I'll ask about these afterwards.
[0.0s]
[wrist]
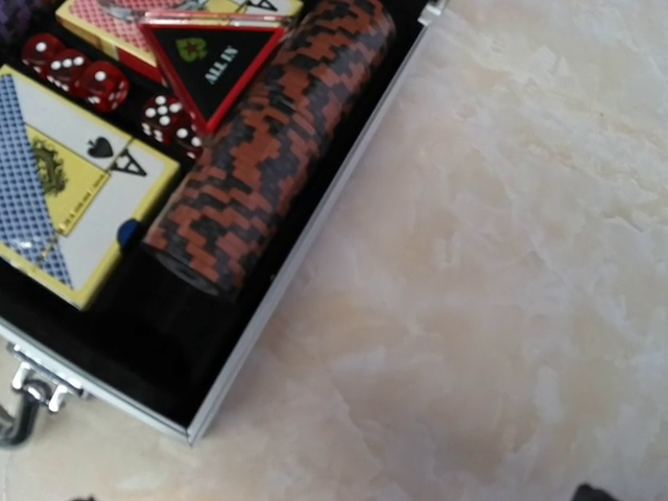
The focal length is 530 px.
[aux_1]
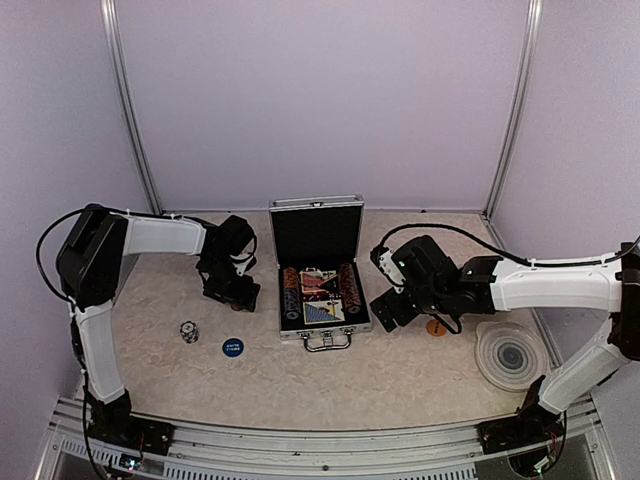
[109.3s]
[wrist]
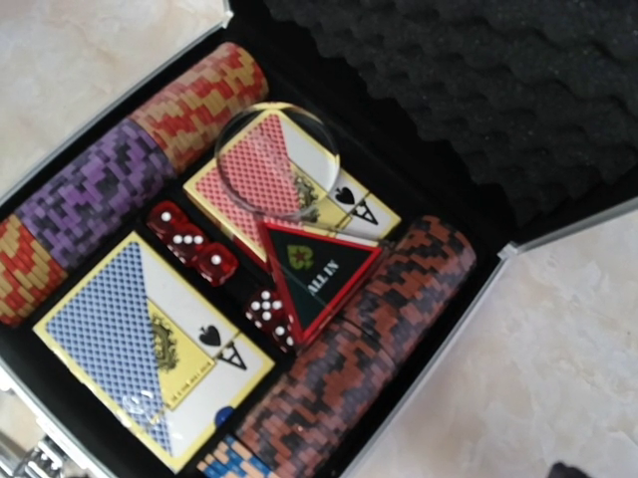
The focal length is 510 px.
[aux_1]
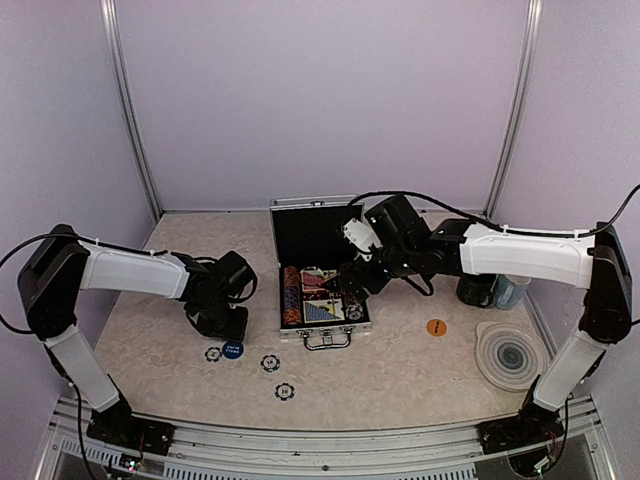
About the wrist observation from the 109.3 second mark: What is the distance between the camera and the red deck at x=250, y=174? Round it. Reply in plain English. The depth is 25 centimetres.
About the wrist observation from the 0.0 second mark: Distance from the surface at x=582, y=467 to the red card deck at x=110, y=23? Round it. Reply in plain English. Around 29 centimetres, point to point.
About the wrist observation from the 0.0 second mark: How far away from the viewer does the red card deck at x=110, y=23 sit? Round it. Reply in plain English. The depth is 21 centimetres.
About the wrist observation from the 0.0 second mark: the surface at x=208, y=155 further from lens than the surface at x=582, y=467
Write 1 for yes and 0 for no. 0
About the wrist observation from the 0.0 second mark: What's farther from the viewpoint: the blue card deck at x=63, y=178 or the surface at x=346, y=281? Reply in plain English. That's the surface at x=346, y=281.
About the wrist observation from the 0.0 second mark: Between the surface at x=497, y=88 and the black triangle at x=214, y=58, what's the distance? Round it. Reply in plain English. About 15 centimetres, straight-line.
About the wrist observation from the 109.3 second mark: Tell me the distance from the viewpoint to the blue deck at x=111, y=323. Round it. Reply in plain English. 21 centimetres, roughly.
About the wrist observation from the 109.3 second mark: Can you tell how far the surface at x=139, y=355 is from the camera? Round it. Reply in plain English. Estimated at 21 centimetres.
